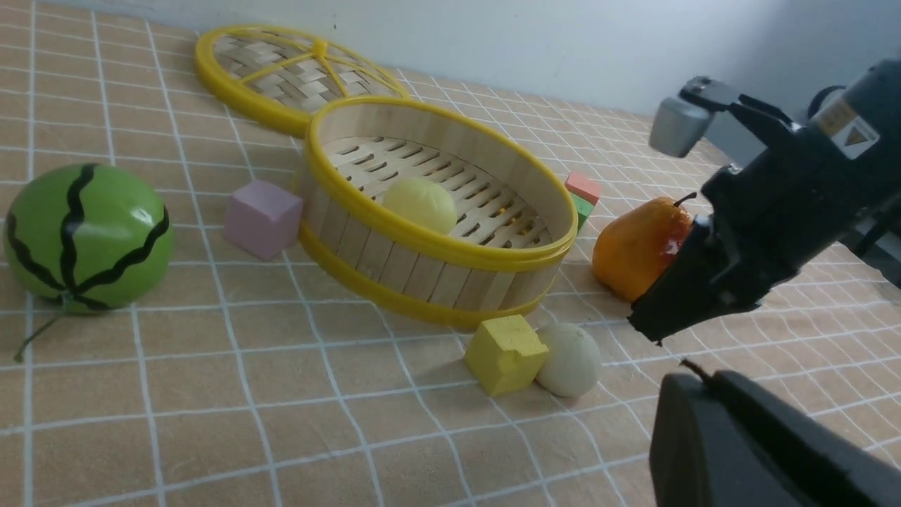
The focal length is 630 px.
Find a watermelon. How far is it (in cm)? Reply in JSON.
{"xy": [86, 235], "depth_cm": 29.7}
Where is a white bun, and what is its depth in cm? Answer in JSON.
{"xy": [571, 359], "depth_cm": 40.0}
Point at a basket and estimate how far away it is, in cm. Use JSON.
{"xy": [436, 243], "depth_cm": 40.1}
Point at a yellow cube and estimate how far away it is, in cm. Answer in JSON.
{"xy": [505, 353], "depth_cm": 38.9}
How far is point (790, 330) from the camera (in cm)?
62.3
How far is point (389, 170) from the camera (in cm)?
52.7
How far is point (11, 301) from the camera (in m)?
0.323
